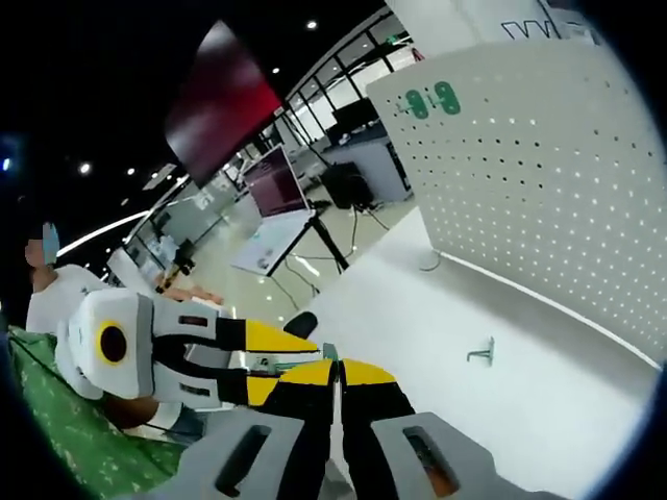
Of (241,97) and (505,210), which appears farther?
(241,97)

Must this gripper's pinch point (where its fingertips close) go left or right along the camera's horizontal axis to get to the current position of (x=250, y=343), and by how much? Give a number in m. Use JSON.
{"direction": "left", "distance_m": 0.065}

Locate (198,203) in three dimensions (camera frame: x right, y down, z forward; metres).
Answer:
(-3.960, -1.554, 5.263)

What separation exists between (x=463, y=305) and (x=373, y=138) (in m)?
2.059

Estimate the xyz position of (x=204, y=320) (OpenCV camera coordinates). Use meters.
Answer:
(-0.089, 0.042, 0.125)

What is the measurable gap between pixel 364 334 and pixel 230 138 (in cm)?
61.7

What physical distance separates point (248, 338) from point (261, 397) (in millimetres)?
40

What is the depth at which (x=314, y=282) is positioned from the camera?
6.926 feet

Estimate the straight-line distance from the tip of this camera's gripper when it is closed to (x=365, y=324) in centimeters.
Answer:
31.0

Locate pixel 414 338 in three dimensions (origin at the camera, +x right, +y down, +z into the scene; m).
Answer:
(0.133, 0.139, 0.347)

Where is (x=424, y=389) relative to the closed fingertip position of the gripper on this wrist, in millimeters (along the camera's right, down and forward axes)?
(120, 142, 143)

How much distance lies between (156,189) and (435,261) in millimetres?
6732

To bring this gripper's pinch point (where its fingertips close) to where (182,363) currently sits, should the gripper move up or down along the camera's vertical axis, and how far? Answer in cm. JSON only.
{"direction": "down", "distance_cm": 2.3}

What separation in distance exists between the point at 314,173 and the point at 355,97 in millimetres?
1930

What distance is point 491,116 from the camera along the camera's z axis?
0.161m

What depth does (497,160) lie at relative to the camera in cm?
19.7

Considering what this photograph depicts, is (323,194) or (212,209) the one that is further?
(212,209)

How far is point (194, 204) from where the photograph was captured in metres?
5.222

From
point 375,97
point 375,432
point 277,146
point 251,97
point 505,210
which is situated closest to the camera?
point 375,432

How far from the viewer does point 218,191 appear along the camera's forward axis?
5.393 m

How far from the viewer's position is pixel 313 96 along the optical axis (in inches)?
169.85

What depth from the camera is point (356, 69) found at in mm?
2992

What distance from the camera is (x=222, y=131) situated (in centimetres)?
50.2

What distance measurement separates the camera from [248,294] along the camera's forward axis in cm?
260.6

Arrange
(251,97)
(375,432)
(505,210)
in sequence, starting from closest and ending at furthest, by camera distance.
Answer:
1. (375,432)
2. (505,210)
3. (251,97)

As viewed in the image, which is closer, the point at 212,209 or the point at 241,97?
the point at 241,97

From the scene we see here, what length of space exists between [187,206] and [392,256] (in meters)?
6.576
